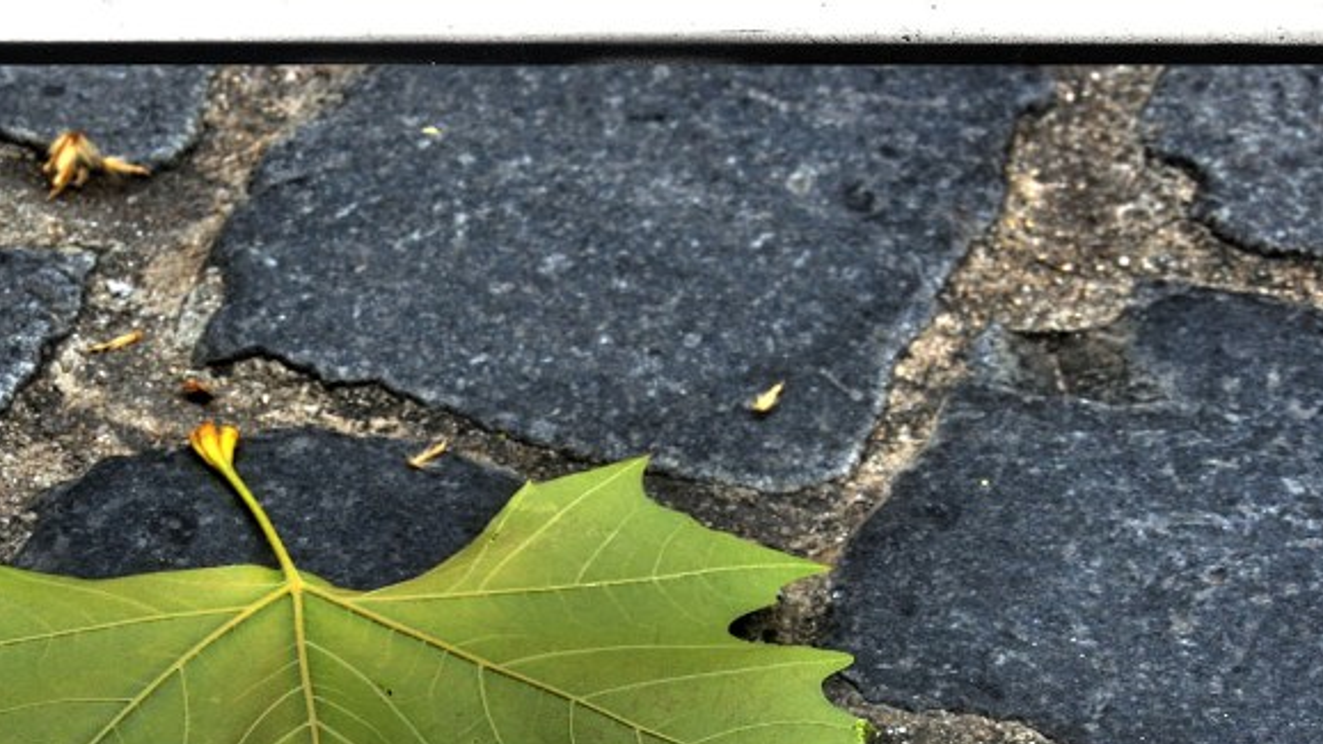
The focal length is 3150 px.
Tell me how far into the scene the leaf stem sits, measured from the camera. Tell me briefly.
Somewhere near 51.4 cm.
Tell me how far into the scene point (1310,296) sits, measured from the camera. Tell me briefly.
It's about 55.2 cm away.
Depth reading at point (122,99)? Tell me briefly.
58.6 cm.
What depth would a depth sensor at the camera report for point (326,452)? Tell me briefly.
Roughly 52.5 cm.
How far do you reckon point (53,362) is from the leaf stem near (227,468)? Tell me briefly.
About 4.5 cm apart.
Find the distance between point (53,362) and the camera. Tell me briefly.
I'd estimate 53.9 cm.
Please compute the straight-line distance between point (1310,296) and point (122,99). Tell me briefly.
Estimated: 21.8 cm.
